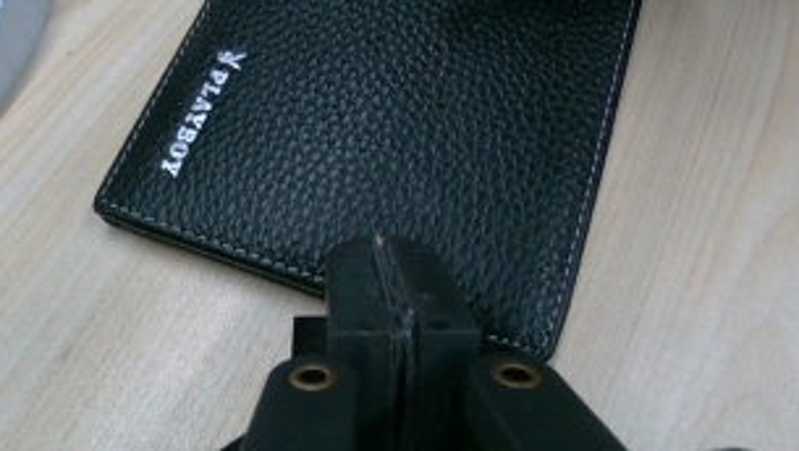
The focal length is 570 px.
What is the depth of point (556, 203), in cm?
11.9
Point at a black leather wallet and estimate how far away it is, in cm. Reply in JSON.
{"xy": [383, 100], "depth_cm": 12.8}
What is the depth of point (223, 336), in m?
0.117
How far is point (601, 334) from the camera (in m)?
0.117
